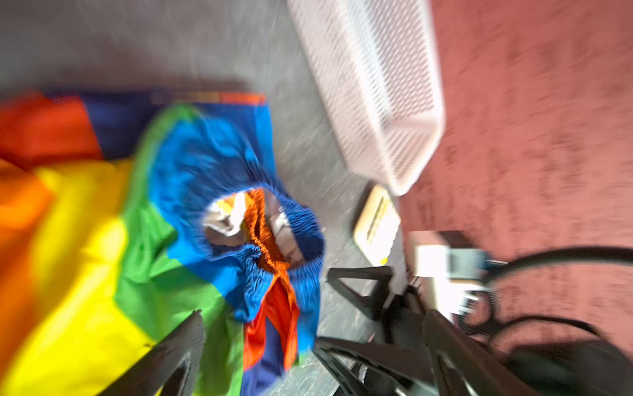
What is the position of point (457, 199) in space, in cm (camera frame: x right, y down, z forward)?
(34.7, 0.6, 54.0)

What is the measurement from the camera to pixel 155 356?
0.070m

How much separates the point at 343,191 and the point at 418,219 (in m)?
0.325

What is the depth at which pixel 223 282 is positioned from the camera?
18.7cm

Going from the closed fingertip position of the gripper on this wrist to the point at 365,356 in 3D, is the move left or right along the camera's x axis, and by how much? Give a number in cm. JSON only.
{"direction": "right", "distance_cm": 3.8}

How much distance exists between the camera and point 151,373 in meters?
0.065

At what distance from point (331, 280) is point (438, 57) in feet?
1.657

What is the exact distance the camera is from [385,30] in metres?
0.428

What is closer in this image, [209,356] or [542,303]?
[209,356]

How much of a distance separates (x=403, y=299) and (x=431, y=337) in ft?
0.581

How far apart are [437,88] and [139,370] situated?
21.64 inches

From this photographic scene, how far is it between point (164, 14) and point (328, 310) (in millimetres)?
432

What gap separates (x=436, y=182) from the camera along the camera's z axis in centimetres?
56.2

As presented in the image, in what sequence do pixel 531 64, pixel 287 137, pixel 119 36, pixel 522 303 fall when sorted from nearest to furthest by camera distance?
pixel 119 36, pixel 287 137, pixel 531 64, pixel 522 303

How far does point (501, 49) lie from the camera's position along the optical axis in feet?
1.368

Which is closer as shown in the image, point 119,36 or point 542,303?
point 119,36

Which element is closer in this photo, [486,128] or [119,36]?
[119,36]

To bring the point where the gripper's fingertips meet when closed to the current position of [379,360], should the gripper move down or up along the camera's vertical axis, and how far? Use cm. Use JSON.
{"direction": "down", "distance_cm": 5.9}

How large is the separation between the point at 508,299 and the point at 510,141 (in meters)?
0.350

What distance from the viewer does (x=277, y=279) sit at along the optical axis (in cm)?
23.6

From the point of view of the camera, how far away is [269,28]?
0.987 feet

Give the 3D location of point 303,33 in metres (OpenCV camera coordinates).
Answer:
(-0.016, -0.220, 0.321)

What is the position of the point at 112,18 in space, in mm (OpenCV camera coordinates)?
(-175, -144, 193)

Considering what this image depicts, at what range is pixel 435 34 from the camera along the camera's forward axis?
18.95 inches

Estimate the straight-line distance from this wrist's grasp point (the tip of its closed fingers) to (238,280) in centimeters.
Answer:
12.6

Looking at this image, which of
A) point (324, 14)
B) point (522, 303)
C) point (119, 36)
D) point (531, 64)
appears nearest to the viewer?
point (119, 36)

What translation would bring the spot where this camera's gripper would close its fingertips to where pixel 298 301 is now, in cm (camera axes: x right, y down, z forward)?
(-1.5, 5.1, 13.8)
